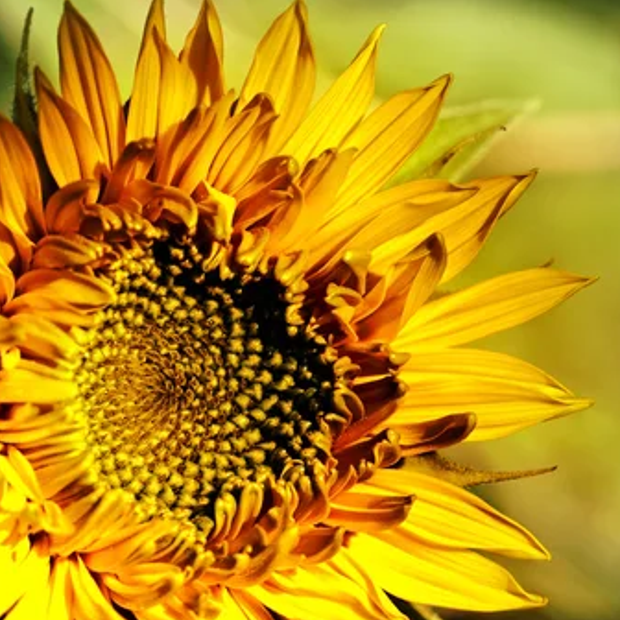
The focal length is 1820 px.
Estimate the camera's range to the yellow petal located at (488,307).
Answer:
28.8 cm
